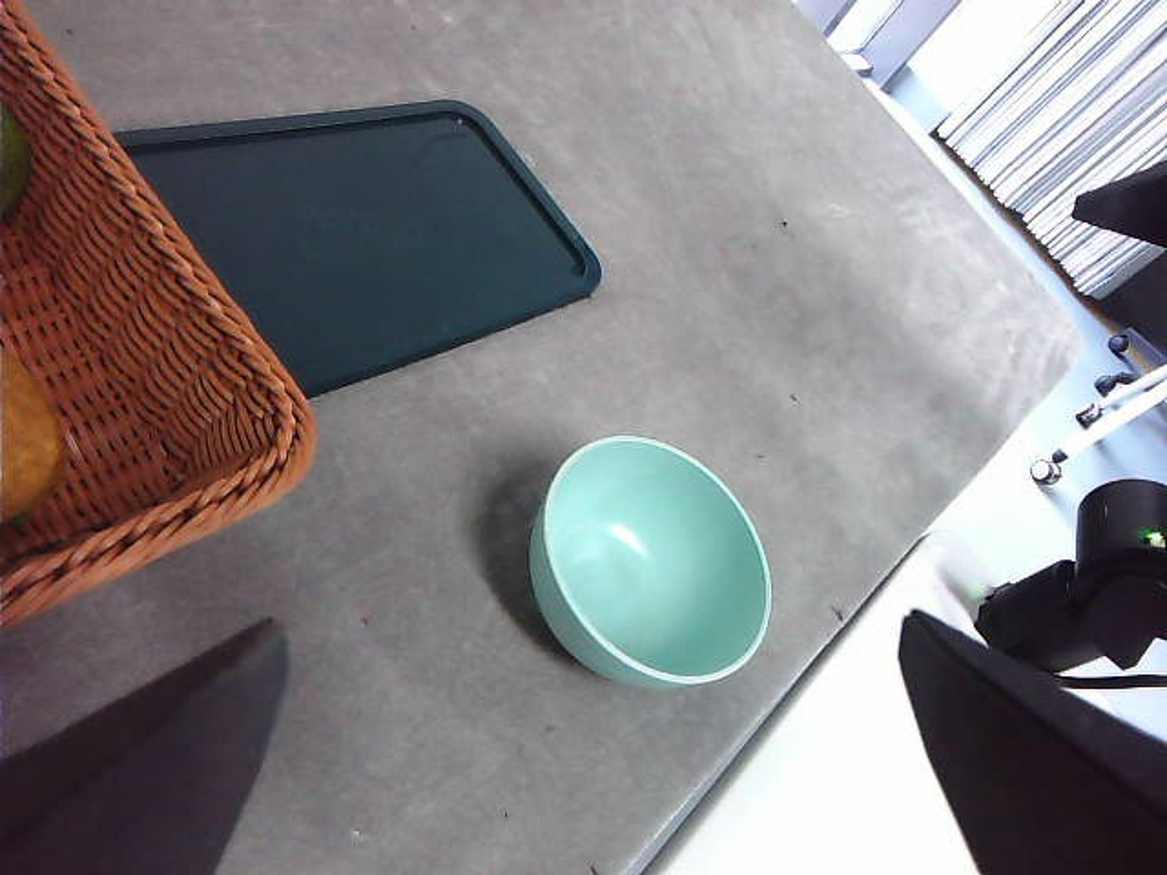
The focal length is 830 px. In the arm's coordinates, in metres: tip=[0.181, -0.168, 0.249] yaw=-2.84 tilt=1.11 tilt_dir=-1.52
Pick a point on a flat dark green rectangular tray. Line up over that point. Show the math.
Flat dark green rectangular tray: pixel (345, 237)
Where the gripper would land: below the picture
Error right in the picture ≈ -0.053 m
Error up in the picture ≈ 0.312 m
Picture right, in the arm's axes = (cos(yaw), sin(yaw)) = (cos(-2.84), sin(-2.84)) = (-0.955, -0.297)
Picture up, in the arm's axes = (-sin(yaw), cos(yaw)) = (0.297, -0.955)
Move = error right × picture right + error up × picture up = -0.053 × (-0.955, -0.297) + 0.312 × (0.297, -0.955) = (0.143, -0.282) m
Target = tip + move = (0.181, -0.168) + (0.143, -0.282) = (0.324, -0.450) m
Length of the move = √(0.143² + (-0.282)²) = 0.316 m
Lined up already (within 0.02 m)? 0.316 ≥ 0.02, so no
